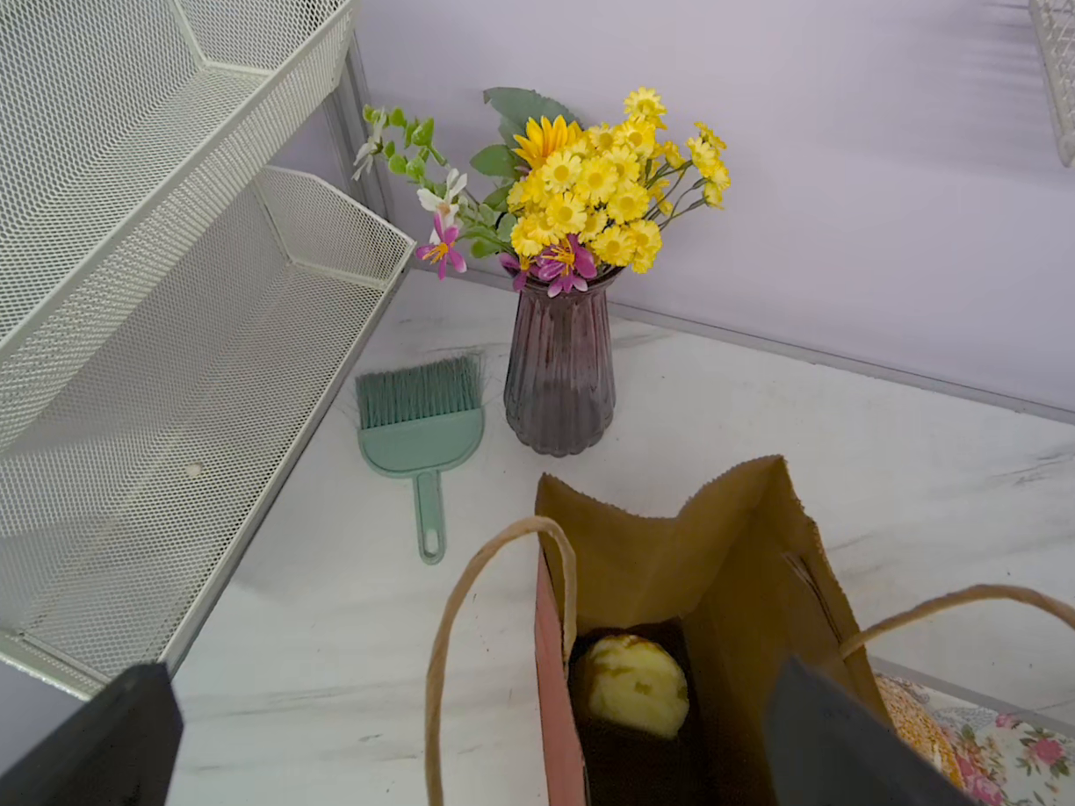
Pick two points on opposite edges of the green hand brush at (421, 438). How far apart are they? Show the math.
Actual size ≈ 18.8 cm
Edges: (416, 367), (431, 563)
Apparent size = √((431 - 416)² + (563 - 367)²) = 197 px
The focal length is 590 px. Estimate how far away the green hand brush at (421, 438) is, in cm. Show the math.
Distance from the camera = focal length · actual size / apparent size = 590 · 18.8 / 197 = 56.3 cm
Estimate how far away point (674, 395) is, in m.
0.580
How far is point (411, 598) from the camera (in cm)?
48.6
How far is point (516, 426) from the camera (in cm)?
55.0
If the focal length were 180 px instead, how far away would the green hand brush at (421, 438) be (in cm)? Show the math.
Distance from the camera = focal length · actual size / apparent size = 180 · 18.8 / 197 = 17.2 cm
